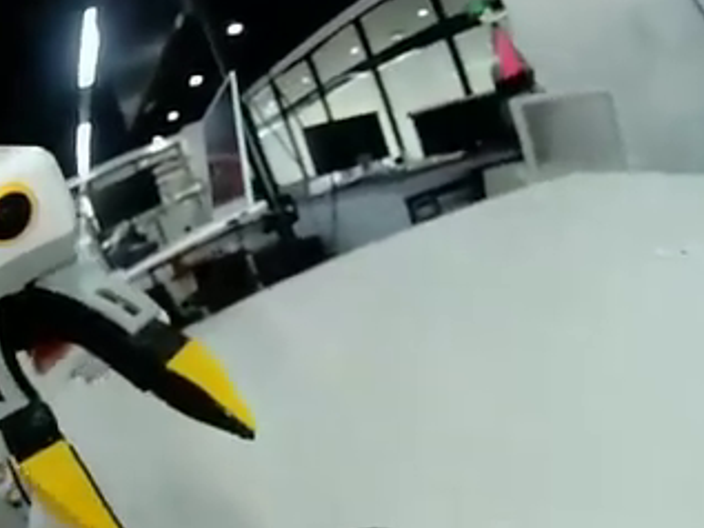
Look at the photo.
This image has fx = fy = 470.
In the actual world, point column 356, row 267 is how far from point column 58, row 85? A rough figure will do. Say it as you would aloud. three hundred seven centimetres
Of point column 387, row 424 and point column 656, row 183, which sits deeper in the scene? point column 656, row 183
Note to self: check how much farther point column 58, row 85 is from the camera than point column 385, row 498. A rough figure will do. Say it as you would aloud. two hundred forty-one centimetres
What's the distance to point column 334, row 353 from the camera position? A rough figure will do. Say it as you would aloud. thirty-six centimetres
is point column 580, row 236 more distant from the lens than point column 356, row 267 no
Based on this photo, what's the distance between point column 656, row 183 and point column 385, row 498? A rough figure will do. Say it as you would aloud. seventy-six centimetres
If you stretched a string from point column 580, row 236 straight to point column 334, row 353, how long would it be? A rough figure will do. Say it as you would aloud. thirty-two centimetres
